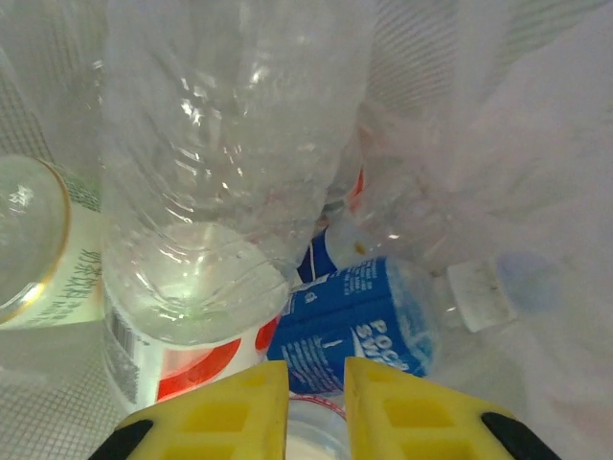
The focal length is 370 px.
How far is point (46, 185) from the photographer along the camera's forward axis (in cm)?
14.1

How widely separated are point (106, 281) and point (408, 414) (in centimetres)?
10.6

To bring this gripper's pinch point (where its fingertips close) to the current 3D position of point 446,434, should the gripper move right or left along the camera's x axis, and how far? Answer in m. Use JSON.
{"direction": "right", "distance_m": 0.020}

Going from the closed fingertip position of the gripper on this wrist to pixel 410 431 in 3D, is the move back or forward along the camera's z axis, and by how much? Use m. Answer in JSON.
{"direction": "back", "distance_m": 0.034}

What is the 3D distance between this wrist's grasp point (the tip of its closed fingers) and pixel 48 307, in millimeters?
110

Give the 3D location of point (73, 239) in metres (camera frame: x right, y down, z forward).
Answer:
(-0.088, 0.003, 0.138)

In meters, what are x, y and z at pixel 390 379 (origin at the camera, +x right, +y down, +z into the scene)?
(0.017, 0.031, 0.077)

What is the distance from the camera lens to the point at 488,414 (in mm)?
62

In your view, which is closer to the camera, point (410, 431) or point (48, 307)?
point (410, 431)

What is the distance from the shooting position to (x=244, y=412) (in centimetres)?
6.8

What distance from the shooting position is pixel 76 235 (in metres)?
0.14

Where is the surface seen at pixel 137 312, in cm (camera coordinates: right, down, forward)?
(-5.5, 2.7, 12.0)

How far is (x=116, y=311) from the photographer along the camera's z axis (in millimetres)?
122

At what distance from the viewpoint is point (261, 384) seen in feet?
0.25

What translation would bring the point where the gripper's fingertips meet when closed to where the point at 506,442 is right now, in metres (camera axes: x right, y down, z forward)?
(0.028, -0.005, -0.038)

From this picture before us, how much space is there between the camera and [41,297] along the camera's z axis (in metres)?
0.13

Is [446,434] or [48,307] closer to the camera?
[446,434]

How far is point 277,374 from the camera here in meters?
0.08

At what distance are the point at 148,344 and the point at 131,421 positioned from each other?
0.06 m

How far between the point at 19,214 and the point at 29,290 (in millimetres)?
30

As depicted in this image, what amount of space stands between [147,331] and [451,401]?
3.62 inches

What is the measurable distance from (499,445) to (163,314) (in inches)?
3.92

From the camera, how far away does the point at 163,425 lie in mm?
62
